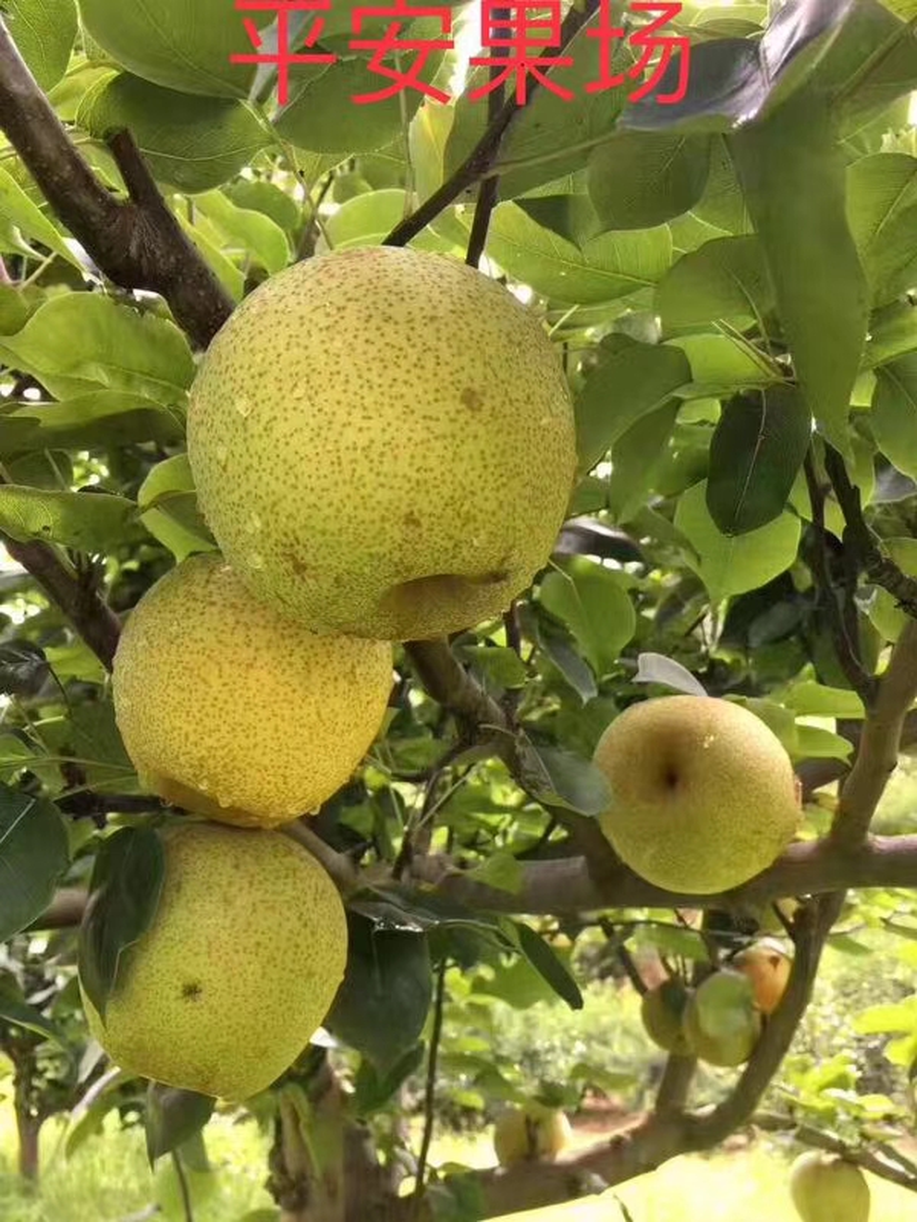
Okay, and how long is the fruit cluster at pixel [311, 614]? [millimeters] A rough figure will do.
Answer:
231 mm
Would a 250 mm slot accommodate the ripening pear on branch at pixel [384, 443] widthwise? Write 1 for yes and 0 for no.
Answer:
1
Which lies at a shorter distance from the camera: the fruit cluster at pixel [311, 614] or the green leaf at pixel [809, 251]?
Answer:
the green leaf
How far off is the ripening pear on branch at pixel [384, 443] from whoever took this picture? [millimeters] A rough figure will do.
Answer:
486 mm
